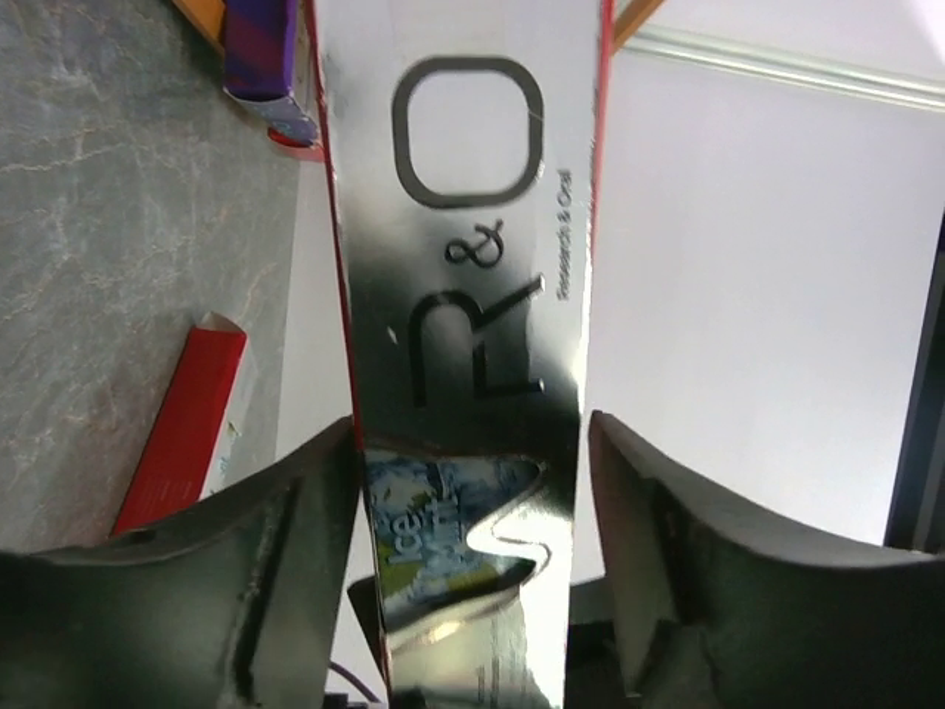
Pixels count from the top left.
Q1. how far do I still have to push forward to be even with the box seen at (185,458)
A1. 9.2 cm more.

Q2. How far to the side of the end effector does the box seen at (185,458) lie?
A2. 17.5 cm to the left.

